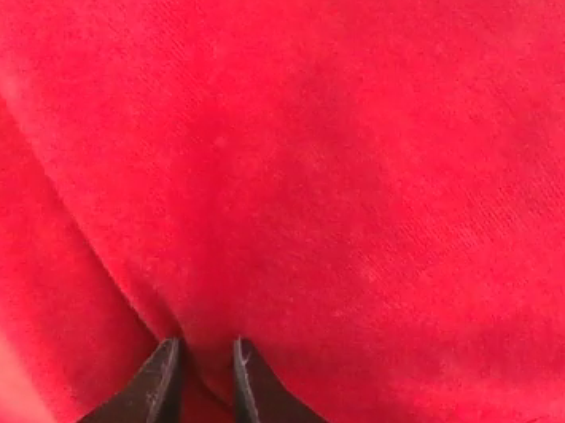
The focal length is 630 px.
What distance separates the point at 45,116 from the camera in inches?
4.79

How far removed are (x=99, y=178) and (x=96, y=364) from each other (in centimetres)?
4.1

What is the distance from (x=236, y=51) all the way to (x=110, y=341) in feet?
0.216

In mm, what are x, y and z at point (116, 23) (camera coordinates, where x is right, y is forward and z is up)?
(-31, 116, 35)

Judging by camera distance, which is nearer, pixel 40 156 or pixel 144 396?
pixel 144 396

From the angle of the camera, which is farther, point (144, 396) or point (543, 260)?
point (543, 260)

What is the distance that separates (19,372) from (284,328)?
59 mm

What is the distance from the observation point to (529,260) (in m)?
0.121

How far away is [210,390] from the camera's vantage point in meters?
0.136

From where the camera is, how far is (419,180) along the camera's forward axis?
0.120 m

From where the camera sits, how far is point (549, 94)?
11.5cm

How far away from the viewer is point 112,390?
0.438 feet

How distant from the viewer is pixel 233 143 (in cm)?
12.1

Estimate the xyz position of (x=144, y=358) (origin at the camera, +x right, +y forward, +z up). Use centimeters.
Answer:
(-3.1, 13.6, -3.3)

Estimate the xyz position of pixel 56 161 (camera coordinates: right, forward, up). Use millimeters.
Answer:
(-46, 124, 10)

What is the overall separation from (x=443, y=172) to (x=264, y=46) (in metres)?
0.040

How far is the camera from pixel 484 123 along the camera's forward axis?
0.386 ft

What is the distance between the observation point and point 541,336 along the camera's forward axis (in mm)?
124

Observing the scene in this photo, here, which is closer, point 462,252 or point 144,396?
point 144,396

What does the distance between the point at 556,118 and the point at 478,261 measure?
0.028m
